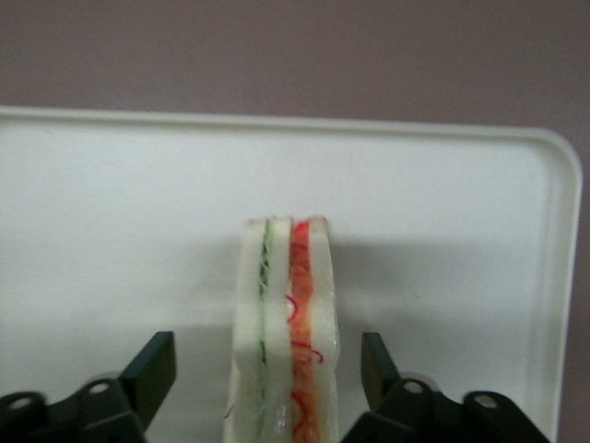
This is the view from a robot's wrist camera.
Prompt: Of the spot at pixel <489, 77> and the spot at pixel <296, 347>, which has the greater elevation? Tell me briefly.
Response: It's the spot at pixel <296, 347>.

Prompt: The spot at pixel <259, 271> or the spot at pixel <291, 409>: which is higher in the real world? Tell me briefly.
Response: It's the spot at pixel <291, 409>.

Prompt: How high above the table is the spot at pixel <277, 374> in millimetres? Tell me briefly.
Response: Its height is 69 millimetres.

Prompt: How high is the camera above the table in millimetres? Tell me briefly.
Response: The camera is at 218 millimetres.

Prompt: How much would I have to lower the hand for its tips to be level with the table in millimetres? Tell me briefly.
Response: The drop is 58 millimetres.

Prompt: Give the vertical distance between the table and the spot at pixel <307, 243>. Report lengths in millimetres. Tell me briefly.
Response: It's 32 millimetres up.

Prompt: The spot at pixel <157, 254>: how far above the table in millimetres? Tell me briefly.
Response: It's 0 millimetres up.

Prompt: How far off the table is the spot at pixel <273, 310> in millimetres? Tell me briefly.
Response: It's 58 millimetres up.

